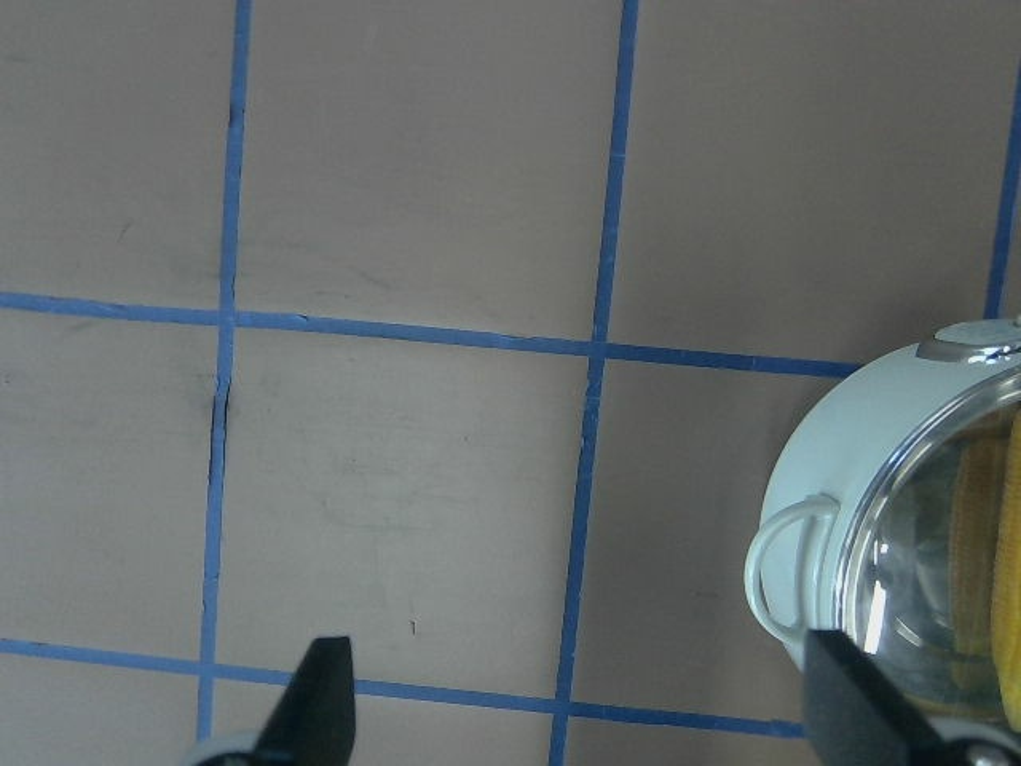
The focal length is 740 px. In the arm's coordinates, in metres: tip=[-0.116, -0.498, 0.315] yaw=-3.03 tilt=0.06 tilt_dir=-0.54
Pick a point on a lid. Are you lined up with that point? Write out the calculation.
Lid: at (930, 559)
Going straight down, the gripper lands at: (558, 440)
Gap right in the image ~ 0.219 m
Gap up in the image ~ -0.067 m
Image right, in the arm's axes = (cos(yaw), sin(yaw)) = (cos(-3.03), sin(-3.03)) = (-0.994, -0.111)
Image up, in the arm's axes = (-sin(yaw), cos(yaw)) = (0.111, -0.994)
Move = gap right * image right + gap up * image up = 0.219 * (-0.994, -0.111) + (-0.067) * (0.111, -0.994) = (-0.225, 0.042) m
Target = tip + move = (-0.116, -0.498) + (-0.225, 0.042) = (-0.341, -0.456) m
Distance to move = sqrt((-0.225)**2 + 0.042**2) = 0.229 m
Lined up (within 0.02 m)? 0.229 >= 0.02, so no
